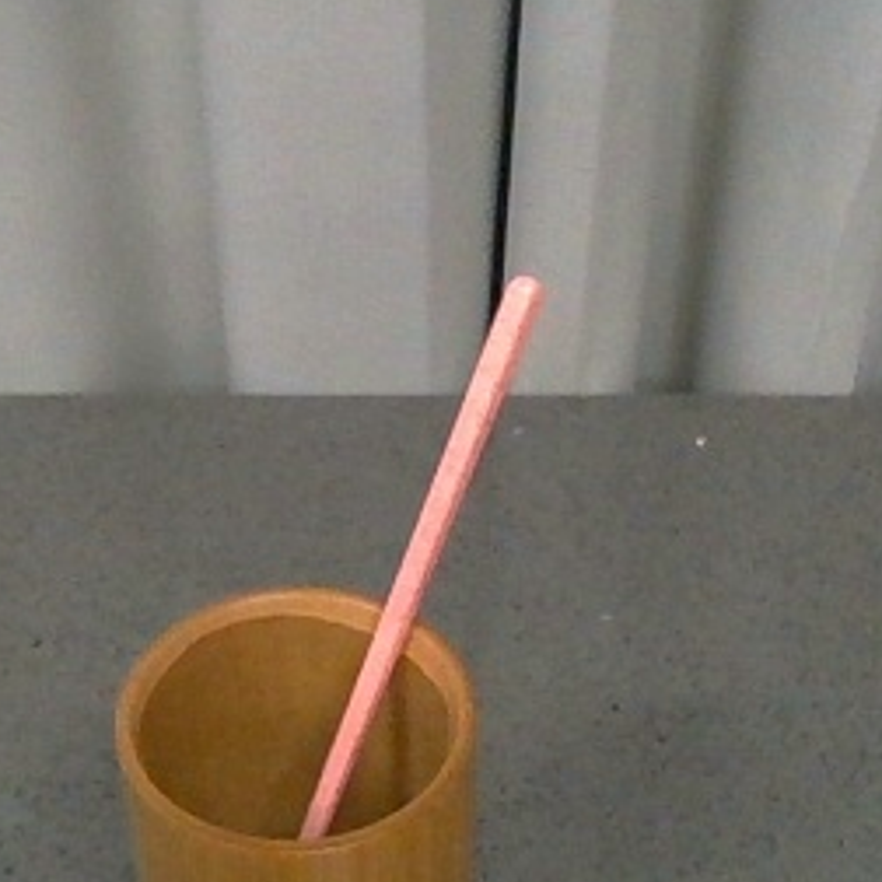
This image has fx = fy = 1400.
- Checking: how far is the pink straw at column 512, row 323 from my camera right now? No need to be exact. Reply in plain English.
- Looking through the camera, the pink straw at column 512, row 323 is about 307mm away.
